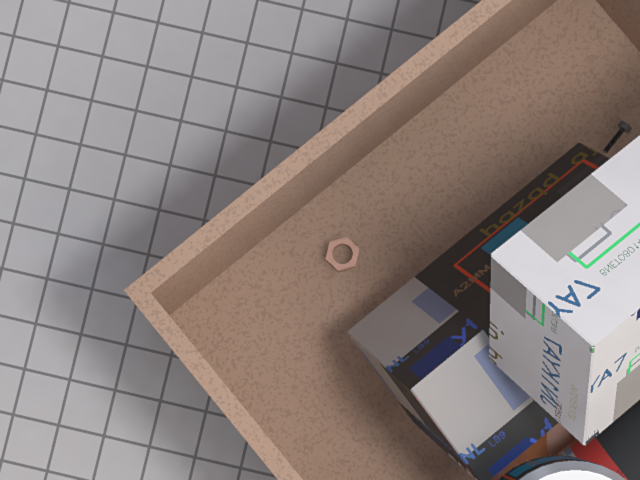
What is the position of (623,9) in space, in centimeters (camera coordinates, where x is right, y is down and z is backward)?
(15.7, -11.9, -122.8)

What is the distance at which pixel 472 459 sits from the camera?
1138 mm

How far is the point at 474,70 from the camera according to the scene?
1.26 metres

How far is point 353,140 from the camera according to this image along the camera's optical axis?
1.17 meters

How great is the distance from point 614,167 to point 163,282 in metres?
0.22

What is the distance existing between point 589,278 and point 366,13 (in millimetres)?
285

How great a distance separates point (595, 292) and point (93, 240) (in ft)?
1.07

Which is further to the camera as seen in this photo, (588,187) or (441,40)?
(441,40)

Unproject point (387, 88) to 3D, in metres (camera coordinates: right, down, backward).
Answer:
(0.032, -0.073, -1.141)

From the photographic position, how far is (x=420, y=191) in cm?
125.3

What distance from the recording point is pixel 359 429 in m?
1.24

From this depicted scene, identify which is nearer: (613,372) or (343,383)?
(613,372)

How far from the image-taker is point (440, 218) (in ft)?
4.11

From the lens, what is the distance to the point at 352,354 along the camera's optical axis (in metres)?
1.24

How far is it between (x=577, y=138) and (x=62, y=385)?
301mm

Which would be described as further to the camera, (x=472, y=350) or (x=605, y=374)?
(x=472, y=350)

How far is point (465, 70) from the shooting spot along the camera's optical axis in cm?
124.5
